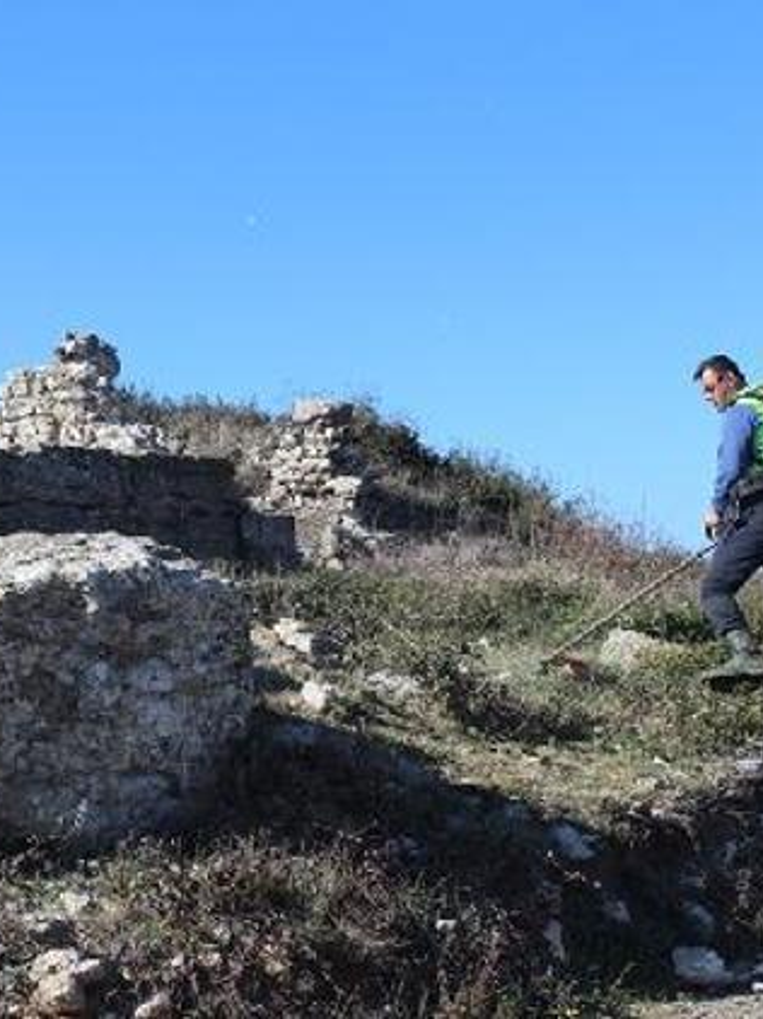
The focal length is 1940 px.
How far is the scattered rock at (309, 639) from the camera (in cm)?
978.1
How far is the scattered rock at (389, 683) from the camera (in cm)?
925.0
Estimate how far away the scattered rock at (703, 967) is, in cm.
712.1
